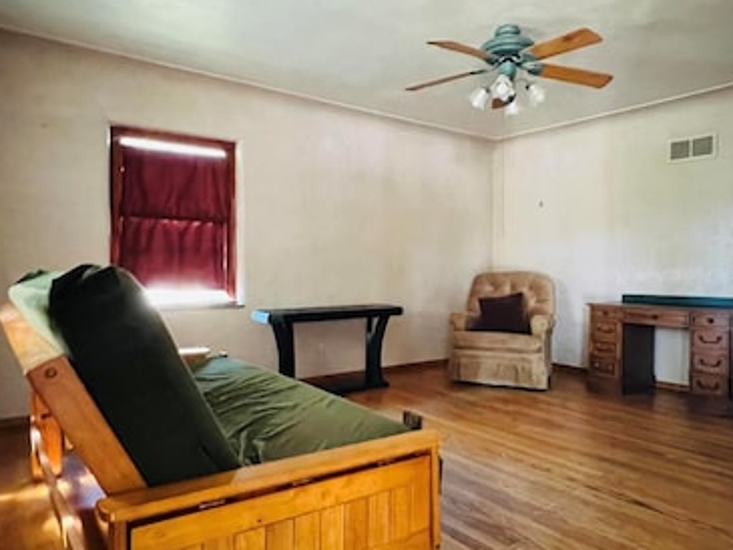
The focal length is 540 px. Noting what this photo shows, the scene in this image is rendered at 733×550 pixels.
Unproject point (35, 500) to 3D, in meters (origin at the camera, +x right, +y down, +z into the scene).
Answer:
(-1.51, 1.05, 2.66)

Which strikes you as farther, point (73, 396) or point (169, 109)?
point (169, 109)

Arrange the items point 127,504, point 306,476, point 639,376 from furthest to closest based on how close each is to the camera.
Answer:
point 639,376 → point 306,476 → point 127,504

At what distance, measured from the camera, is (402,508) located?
1.53m

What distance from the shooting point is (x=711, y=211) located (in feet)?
14.2

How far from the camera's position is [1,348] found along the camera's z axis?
375cm

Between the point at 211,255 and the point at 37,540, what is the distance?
261 cm

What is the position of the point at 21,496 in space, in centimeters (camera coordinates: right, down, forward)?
(-160, 104, 271)

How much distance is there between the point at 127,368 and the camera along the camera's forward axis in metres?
1.18

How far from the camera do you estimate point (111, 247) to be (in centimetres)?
414

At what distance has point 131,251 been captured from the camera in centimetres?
424

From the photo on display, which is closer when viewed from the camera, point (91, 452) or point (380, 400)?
point (91, 452)

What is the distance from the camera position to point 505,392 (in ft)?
14.9

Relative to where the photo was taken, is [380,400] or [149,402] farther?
[380,400]

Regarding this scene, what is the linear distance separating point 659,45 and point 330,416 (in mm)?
3292

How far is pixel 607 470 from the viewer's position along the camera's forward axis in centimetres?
274

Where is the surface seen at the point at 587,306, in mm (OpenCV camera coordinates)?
(2252, 319, 5234)

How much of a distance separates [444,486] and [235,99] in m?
3.52

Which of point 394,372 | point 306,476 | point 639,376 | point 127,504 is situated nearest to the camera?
point 127,504

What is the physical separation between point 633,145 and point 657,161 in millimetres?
304

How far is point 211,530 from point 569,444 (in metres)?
2.54

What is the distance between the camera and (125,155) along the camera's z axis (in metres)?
4.23

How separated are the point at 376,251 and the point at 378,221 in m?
0.30
